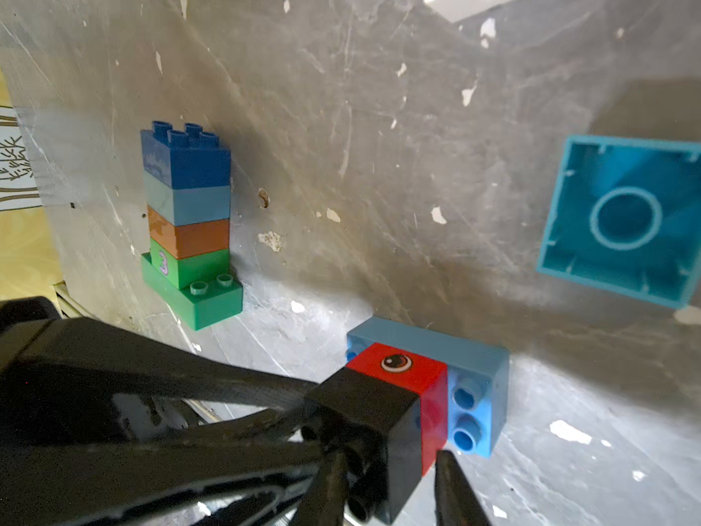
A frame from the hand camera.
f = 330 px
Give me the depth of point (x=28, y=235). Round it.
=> Looks like 0.53 m.
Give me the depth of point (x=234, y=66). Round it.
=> Looks like 0.18 m.
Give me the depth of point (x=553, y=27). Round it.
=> Looks like 0.09 m.
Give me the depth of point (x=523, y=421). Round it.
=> Looks like 0.12 m.
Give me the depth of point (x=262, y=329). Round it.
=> Looks like 0.22 m.
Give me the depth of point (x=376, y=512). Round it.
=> Looks like 0.09 m.
